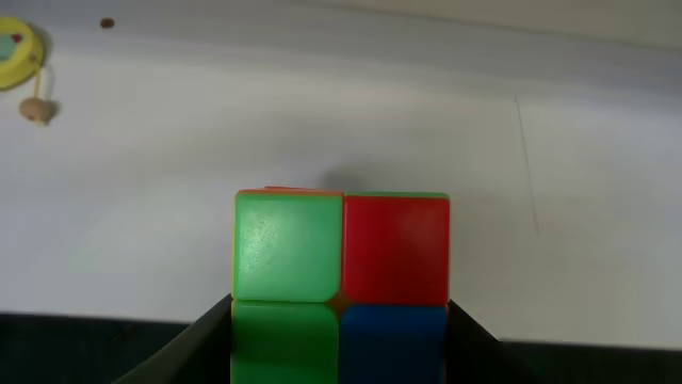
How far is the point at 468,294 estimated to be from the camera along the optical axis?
7.60 inches

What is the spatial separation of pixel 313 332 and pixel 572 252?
0.20 metres

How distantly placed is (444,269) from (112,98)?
0.739 ft

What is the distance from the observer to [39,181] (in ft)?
0.62

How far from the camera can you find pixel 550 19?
0.26 meters

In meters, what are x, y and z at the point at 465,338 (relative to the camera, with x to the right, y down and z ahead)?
(0.026, 0.030, 0.071)

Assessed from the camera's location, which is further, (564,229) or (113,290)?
(564,229)

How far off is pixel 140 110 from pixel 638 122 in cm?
35.0

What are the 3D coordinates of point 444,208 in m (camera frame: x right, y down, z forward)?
(0.025, 0.003, 0.085)

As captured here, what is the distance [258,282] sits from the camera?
0.280 ft

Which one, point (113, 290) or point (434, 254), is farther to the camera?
point (113, 290)

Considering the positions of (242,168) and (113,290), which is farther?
(242,168)

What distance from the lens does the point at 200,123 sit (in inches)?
8.48

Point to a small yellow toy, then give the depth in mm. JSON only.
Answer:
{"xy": [19, 53], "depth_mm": 215}

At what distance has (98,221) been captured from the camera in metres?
0.18

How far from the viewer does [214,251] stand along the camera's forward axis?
0.611ft

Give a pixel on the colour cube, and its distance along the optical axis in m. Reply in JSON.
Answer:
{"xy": [341, 251], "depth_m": 0.085}

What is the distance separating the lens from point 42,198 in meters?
0.19

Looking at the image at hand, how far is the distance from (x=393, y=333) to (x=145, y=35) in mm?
255
